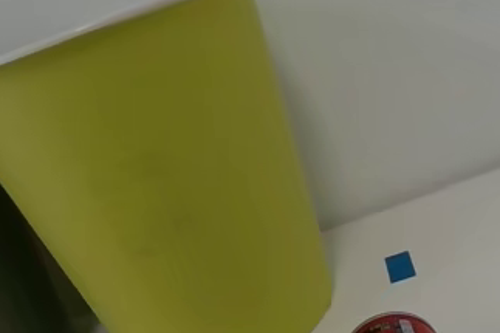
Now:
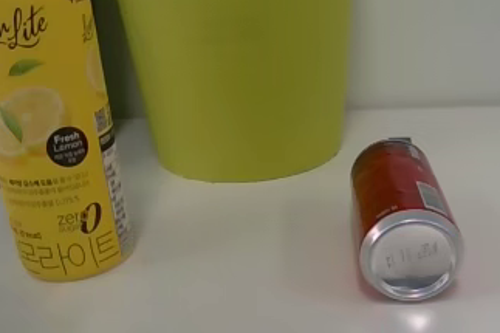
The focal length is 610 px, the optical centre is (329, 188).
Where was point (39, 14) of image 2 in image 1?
out of view
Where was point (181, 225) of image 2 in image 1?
out of view
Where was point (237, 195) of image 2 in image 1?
out of view
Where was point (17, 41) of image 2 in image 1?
out of view
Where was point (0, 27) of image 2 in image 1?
out of view
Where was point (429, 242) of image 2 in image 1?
out of view
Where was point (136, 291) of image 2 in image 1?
out of view
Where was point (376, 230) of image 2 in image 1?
out of view
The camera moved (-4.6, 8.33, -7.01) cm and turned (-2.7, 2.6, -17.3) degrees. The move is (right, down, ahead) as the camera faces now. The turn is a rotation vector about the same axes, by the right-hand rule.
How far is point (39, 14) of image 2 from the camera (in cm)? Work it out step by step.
Match in image 1: out of view, so can't triangulate
Estimated depth ≈ 28.2 cm
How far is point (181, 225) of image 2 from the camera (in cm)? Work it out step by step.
Match in image 1: out of view, so can't triangulate
Estimated depth ≈ 39.9 cm
